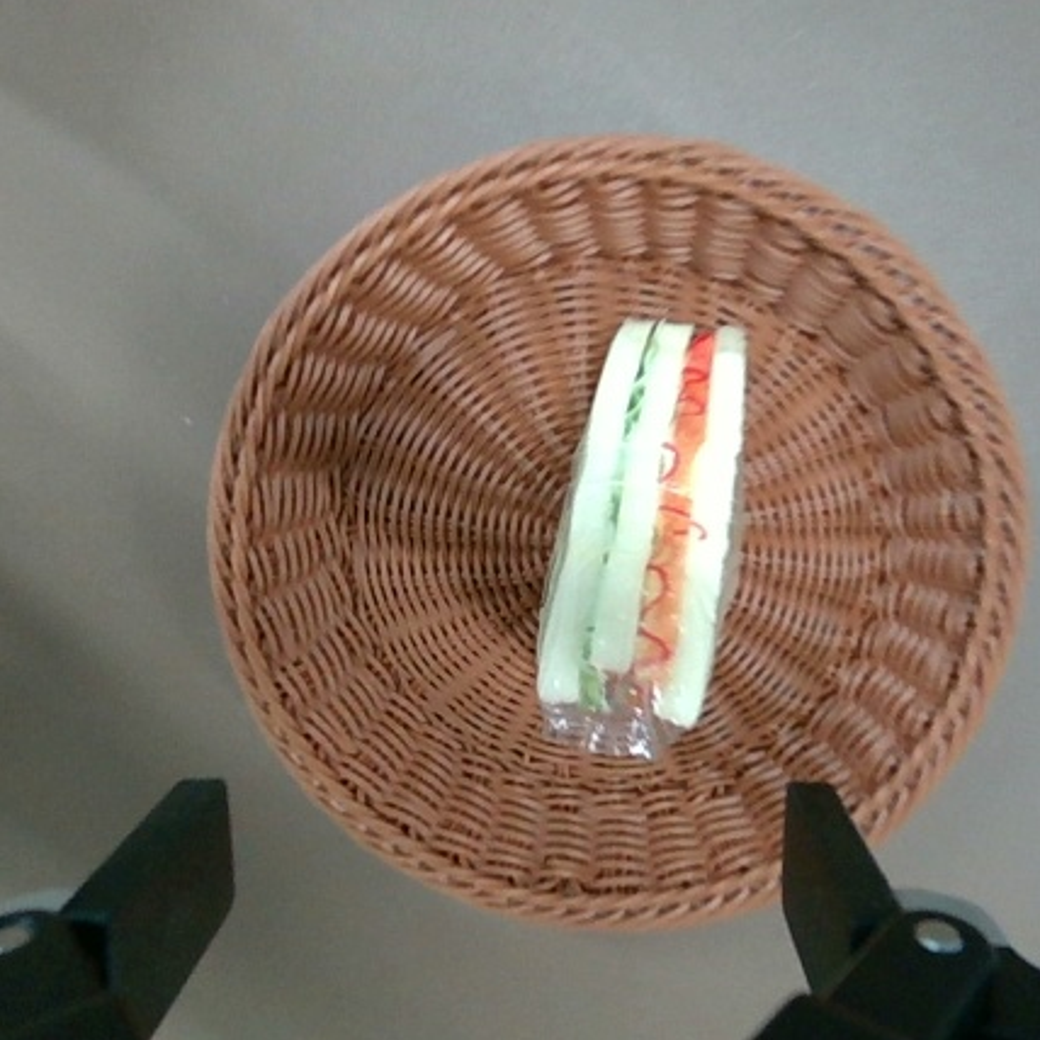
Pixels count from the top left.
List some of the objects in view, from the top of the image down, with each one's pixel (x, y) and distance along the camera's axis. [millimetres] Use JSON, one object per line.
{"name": "brown wicker basket", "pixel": [394, 455], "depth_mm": 379}
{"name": "wrapped sandwich", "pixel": [637, 586], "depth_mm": 283}

